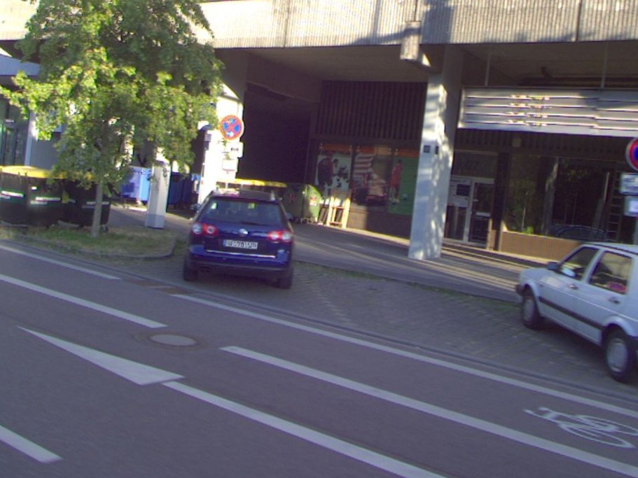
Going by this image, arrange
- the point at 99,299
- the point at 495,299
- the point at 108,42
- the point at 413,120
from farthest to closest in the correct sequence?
the point at 413,120
the point at 108,42
the point at 495,299
the point at 99,299

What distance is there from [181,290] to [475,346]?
444 centimetres

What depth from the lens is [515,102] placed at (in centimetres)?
1617

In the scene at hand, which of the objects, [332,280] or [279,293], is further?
[332,280]

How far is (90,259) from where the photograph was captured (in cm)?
1223

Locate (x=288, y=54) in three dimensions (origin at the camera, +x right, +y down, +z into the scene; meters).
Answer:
(-0.94, -5.44, 20.89)

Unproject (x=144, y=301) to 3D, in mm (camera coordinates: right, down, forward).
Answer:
(-2277, 779, 8979)

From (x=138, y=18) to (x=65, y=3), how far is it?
61.8 inches

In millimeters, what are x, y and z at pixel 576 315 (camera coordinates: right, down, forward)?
(3185, 901, 8808)

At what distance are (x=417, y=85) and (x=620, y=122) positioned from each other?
926 cm

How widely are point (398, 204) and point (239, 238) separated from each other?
13.9m

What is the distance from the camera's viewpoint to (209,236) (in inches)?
407

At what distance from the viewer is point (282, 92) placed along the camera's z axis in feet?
77.5

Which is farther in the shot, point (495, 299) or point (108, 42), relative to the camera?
point (108, 42)

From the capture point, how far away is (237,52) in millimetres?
21074

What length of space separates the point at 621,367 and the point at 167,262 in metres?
8.06

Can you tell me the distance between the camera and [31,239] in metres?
13.3

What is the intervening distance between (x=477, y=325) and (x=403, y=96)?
14.6 meters

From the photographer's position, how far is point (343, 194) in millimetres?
24844

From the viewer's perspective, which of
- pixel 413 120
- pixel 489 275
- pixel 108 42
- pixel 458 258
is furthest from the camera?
pixel 413 120

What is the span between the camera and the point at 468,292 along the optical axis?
41.6 ft

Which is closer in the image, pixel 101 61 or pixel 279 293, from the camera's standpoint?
pixel 279 293

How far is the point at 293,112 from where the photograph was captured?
30669 mm
